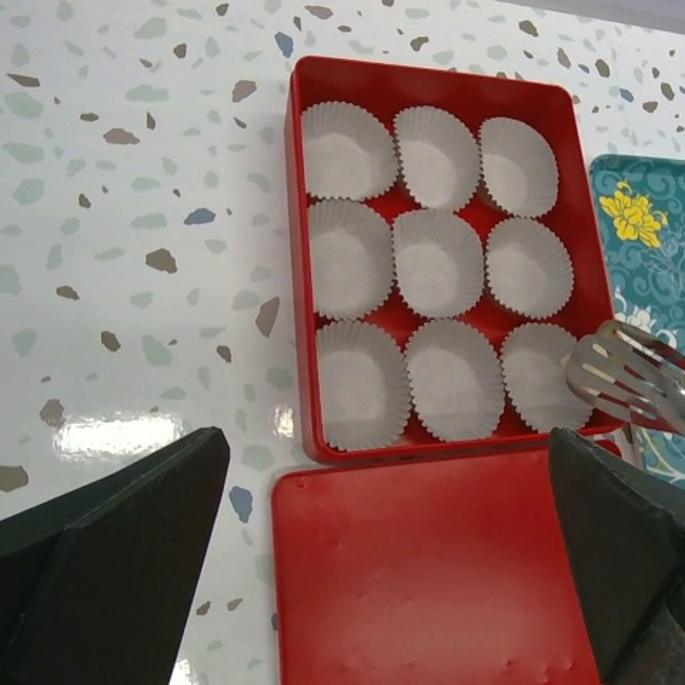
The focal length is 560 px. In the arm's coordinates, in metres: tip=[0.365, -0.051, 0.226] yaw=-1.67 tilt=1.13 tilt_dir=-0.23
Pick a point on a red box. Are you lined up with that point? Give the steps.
Red box: pixel (383, 89)
Going straight down, the gripper lands at: (306, 475)
Gap right in the picture ≈ 0.034 m
Gap up in the picture ≈ 0.258 m
Picture right, in the arm's axes = (cos(yaw), sin(yaw)) = (cos(-1.67), sin(-1.67)) = (-0.099, -0.995)
Picture up, in the arm's axes = (-sin(yaw), cos(yaw)) = (0.995, -0.099)
Move = gap right × picture right + gap up × picture up = 0.034 × (-0.099, -0.995) + 0.258 × (0.995, -0.099) = (0.253, -0.059) m
Target = tip + move = (0.365, -0.051) + (0.253, -0.059) = (0.618, -0.110) m
Distance to move = √(0.253² + (-0.059)²) = 0.260 m
Lined up (within 0.02 m)? 0.260 ≥ 0.02, so no
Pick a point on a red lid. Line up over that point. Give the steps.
Red lid: pixel (424, 574)
Going straight down, the gripper lands at: (306, 475)
Gap right in the picture ≈ 0.078 m
Gap up in the picture ≈ -0.060 m
Picture right, in the arm's axes = (cos(yaw), sin(yaw)) = (cos(-1.67), sin(-1.67)) = (-0.099, -0.995)
Picture up, in the arm's axes = (-sin(yaw), cos(yaw)) = (0.995, -0.099)
Move = gap right × picture right + gap up × picture up = 0.078 × (-0.099, -0.995) + (-0.060) × (0.995, -0.099) = (-0.067, -0.072) m
Target = tip + move = (0.365, -0.051) + (-0.067, -0.072) = (0.298, -0.123) m
Distance to move = √((-0.067)² + (-0.072)²) = 0.098 m
Lined up before the move (within 0.02 m)? 0.098 ≥ 0.02, so no
